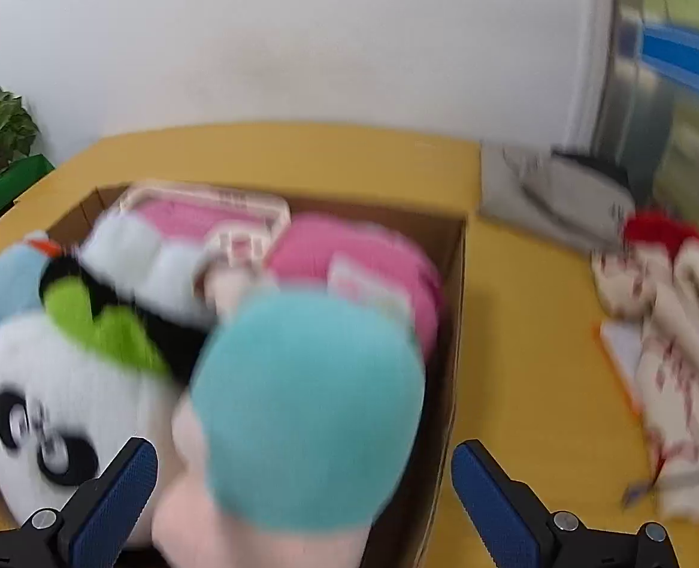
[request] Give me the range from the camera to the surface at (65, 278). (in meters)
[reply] 0.173 meters.
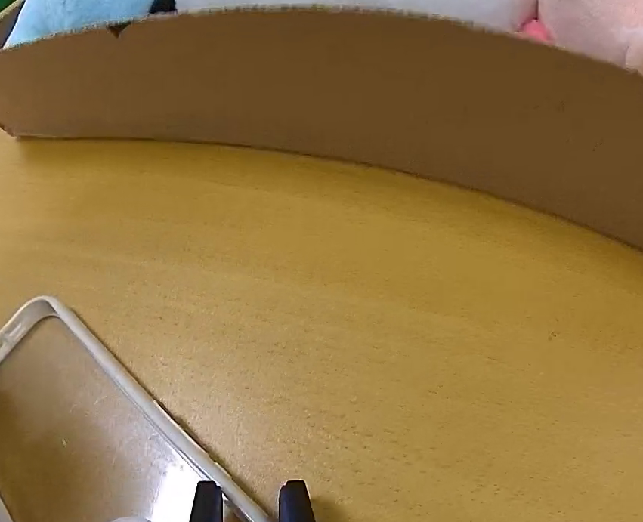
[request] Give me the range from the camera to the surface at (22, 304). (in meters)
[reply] 0.177 meters.
